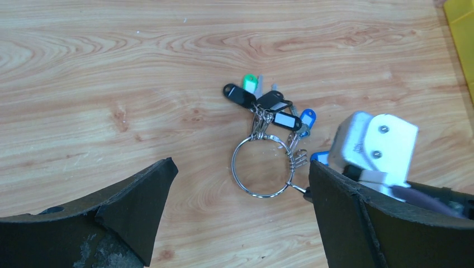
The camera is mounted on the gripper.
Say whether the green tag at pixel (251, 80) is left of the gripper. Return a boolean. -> False
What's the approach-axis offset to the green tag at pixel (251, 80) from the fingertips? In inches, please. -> 7.5 inches.
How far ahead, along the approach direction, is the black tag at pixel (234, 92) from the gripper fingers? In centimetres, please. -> 16.8 centimetres.
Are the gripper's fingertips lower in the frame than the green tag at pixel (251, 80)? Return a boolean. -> True.
